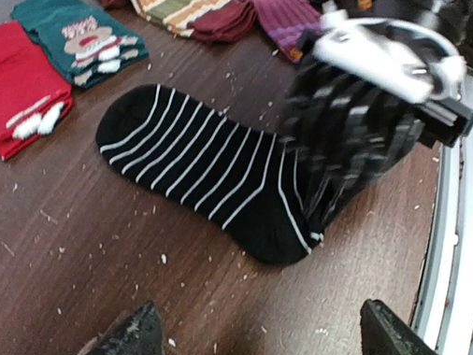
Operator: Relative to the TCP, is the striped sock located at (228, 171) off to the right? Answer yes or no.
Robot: no
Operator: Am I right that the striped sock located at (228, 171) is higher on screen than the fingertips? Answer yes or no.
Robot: Yes.
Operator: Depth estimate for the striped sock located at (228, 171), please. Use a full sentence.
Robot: The striped sock located at (228, 171) sits 0.212 m from the camera.
